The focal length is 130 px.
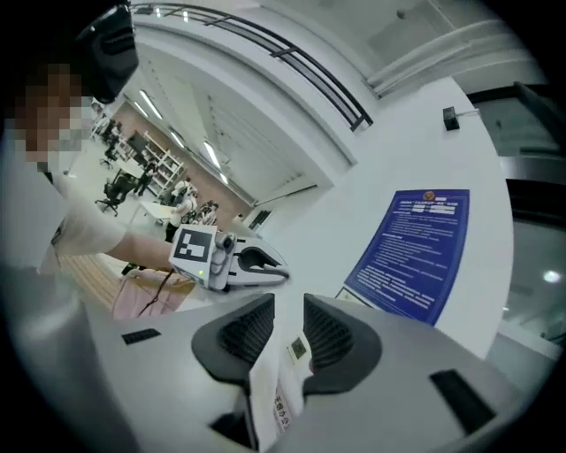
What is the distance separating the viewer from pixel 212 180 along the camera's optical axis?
208.87 inches

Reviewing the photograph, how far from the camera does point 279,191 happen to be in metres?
2.714

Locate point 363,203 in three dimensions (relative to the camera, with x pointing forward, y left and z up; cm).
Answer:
(63.4, -39.8, 12.6)

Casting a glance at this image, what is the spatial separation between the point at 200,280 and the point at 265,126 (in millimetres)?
1209

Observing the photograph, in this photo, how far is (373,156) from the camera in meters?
0.851

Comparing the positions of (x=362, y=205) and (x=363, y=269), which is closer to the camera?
(x=363, y=269)

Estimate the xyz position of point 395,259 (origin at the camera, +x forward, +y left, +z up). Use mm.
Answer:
(334, -332, -98)

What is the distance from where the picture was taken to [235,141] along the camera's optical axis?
2075mm

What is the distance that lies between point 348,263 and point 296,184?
163.6 centimetres

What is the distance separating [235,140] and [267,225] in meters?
1.634

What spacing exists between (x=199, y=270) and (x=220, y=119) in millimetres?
2518

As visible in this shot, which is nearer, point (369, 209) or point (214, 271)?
point (214, 271)

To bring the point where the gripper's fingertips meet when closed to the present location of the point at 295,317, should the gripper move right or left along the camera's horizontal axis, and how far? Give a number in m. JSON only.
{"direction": "right", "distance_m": 0.046}

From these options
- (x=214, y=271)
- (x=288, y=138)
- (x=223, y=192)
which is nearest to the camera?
(x=214, y=271)

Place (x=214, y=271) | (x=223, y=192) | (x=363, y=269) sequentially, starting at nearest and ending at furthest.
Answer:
(x=214, y=271) < (x=363, y=269) < (x=223, y=192)

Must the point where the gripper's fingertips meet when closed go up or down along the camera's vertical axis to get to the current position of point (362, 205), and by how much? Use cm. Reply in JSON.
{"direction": "up", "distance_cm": 16.3}

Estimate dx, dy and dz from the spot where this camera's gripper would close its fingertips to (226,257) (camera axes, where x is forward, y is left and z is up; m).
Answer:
(0.116, 0.098, -0.001)

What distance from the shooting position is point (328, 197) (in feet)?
3.288

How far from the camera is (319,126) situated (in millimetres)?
953

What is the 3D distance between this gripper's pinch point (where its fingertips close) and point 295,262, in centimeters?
67.4

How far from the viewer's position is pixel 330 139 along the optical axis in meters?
1.002

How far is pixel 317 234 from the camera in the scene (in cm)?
78.6

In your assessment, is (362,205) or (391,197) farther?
(362,205)

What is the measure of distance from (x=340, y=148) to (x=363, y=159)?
0.221 m

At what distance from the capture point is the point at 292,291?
2.004 feet

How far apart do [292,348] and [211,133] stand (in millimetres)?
3141

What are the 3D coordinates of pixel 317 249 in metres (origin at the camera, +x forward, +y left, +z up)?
(0.689, -0.167, -0.115)
